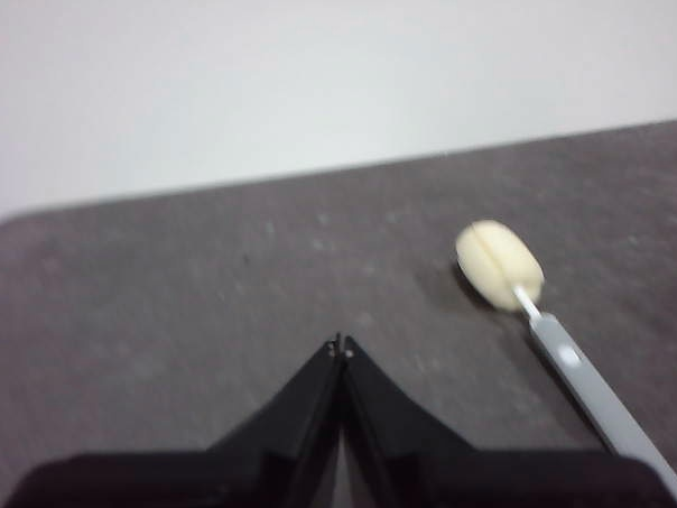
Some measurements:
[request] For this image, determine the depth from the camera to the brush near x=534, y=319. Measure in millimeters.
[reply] 356
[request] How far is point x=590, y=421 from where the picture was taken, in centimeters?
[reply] 29.6
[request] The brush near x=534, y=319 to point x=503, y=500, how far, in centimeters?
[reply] 32.7
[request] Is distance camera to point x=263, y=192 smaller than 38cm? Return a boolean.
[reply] False
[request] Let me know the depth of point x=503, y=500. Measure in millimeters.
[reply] 52
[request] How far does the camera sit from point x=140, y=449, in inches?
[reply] 12.1
